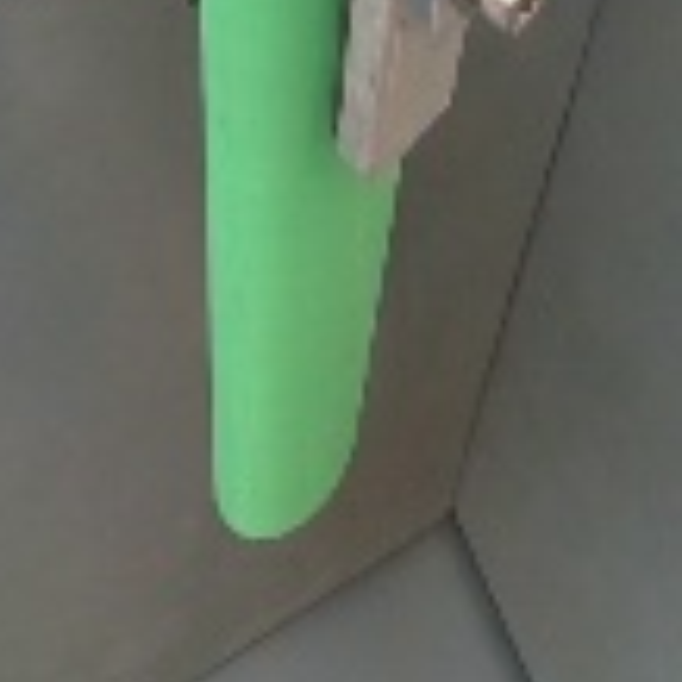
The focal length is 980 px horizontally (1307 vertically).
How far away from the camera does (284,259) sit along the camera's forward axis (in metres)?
0.174

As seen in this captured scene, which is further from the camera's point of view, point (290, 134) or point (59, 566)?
point (59, 566)

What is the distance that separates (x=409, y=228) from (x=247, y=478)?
0.167m

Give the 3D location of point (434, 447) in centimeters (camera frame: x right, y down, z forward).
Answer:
(3.7, 3.1, 40.4)

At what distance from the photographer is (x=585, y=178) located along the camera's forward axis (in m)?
0.389

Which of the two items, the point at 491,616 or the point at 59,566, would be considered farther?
the point at 491,616

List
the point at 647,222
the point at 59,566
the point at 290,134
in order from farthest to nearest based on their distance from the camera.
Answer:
the point at 647,222 > the point at 59,566 > the point at 290,134

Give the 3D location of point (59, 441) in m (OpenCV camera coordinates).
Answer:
(-0.099, 0.027, 0.341)

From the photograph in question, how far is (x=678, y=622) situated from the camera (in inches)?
14.34

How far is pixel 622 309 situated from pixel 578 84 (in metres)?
0.069

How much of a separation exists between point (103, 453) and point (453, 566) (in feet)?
0.504

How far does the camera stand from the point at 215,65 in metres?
0.152

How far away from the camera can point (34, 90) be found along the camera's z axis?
1.017 feet

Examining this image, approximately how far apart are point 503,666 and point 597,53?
185 millimetres

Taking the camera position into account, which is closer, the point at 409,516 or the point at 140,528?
the point at 140,528

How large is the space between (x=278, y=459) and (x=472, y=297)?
19.0 cm

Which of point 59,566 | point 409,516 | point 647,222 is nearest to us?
point 59,566

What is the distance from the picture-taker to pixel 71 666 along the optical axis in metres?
0.363

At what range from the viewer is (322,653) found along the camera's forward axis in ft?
1.317

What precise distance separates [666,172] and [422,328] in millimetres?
99

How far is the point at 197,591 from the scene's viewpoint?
37.7 cm

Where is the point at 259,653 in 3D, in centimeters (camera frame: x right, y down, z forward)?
(-3.3, 9.3, 39.9)

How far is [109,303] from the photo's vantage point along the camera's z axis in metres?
0.337
